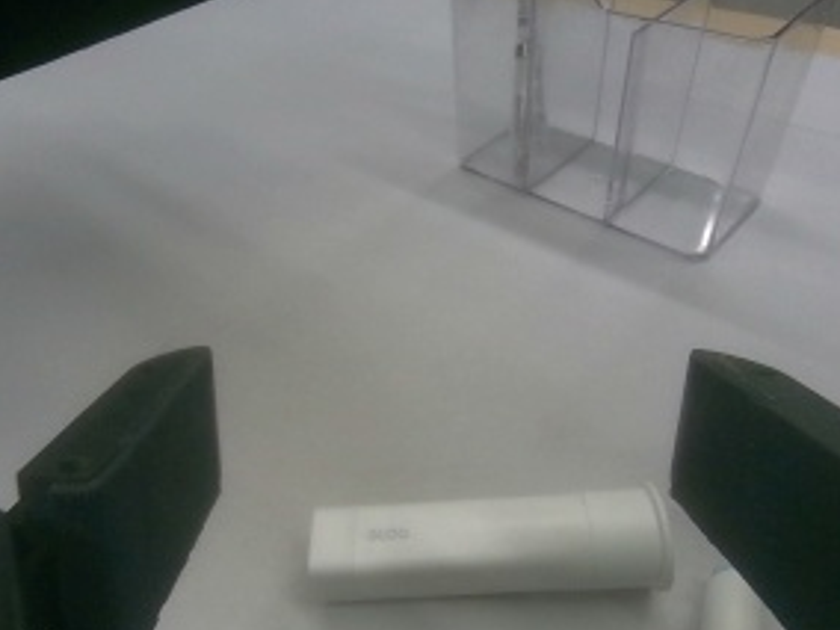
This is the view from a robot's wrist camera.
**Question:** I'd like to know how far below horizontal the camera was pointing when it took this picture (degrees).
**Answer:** 44 degrees

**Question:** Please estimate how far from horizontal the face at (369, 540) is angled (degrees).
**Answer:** 3 degrees

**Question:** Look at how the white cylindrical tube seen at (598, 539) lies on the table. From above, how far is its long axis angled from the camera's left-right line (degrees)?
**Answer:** 2 degrees

